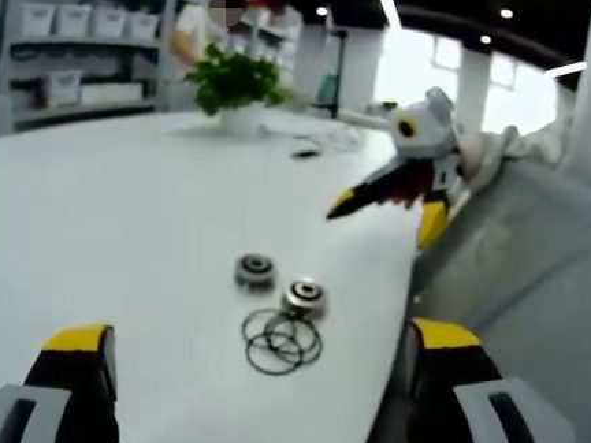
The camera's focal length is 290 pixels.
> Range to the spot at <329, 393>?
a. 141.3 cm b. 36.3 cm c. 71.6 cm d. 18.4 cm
d
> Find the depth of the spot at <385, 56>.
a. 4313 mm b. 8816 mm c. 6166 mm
a
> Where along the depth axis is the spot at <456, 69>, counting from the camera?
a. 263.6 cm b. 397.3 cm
b
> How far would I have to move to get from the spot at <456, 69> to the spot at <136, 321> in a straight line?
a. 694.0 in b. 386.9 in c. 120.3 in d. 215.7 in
d
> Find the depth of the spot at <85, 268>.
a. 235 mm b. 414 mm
a
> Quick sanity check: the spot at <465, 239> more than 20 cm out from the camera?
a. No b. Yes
b
